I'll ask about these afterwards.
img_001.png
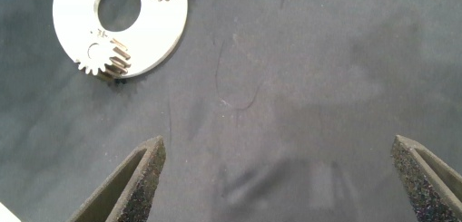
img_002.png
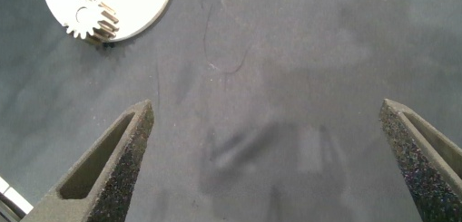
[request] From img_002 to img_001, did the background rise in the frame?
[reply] No.
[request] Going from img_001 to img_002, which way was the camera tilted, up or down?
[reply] Down.
